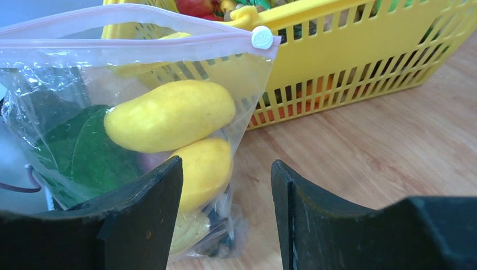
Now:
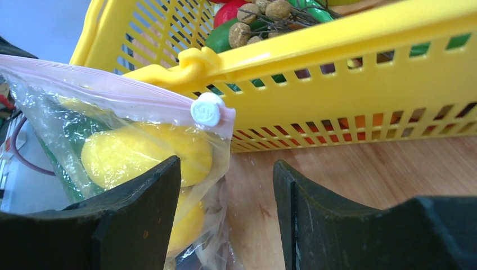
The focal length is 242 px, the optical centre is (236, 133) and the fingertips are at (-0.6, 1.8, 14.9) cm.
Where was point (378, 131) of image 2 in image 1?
[328, 96]
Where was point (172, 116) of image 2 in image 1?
[234, 48]
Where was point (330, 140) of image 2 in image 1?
[296, 111]
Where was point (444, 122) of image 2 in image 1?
[364, 83]
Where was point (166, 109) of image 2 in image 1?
[232, 42]
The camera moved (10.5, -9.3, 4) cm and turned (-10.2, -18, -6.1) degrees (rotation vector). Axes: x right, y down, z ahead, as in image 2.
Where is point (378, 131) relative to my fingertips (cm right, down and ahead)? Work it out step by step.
Same point in image 1: (328, 96)
Lens distortion: small
Without the rotation = (328, 96) rotated by (10.2, 18, 6.1) degrees = (446, 55)
Shift in y = 55 - 131 = -76 px
Pixels from centre = 55 - 133 = -78 px
Depth = (focal length * move down - pixels from centre * move ahead) / shift = (242 * (-9.3) - (-78) * 4) / (-76) = (-2250.6 - (-312)) / (-76) = -1938.6 / (-76) = 25.5 cm
Right of the camera ≈ 15.2 cm
Down from the camera ≈ -0.2 cm
From the fingertips = (right, down, depth) - fingertips = (15.2, -0.2, 25.5) - (-0.6, 1.8, 14.9) = (15.8, -2.0, 10.6) cm
Between the fingers? no
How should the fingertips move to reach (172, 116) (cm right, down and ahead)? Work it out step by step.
Same point in image 1: (234, 48)
Lens distortion: small
Without the rotation = (234, 48) rotated by (10.2, 18, 6.1) degrees = (329, -7)
Shift in x = 329 - 172 = 157 px
Pixels from centre = 329 - 236 = 93 px
Depth = (focal length * move right - pixels from centre * move ahead) / shift = (242 * 10.5 - 93 * 4) / 157 = (2541 - 372) / 157 = 2169 / 157 = 13.8 cm
Right of the camera = (x - centre x) * depth / focal length = (172 - 236) * 13.8 / 242 = -3.6 cm
Down from the camera = (y - centre y) * depth / focal length = (116 - 133) * 13.8 / 242 = -1.0 cm
From the fingertips = (right, down, depth) - fingertips = (-3.6, -1.0, 13.8) - (-0.6, 1.8, 14.9) = (-3.0, -2.8, -1.1) cm
Between the fingers? no
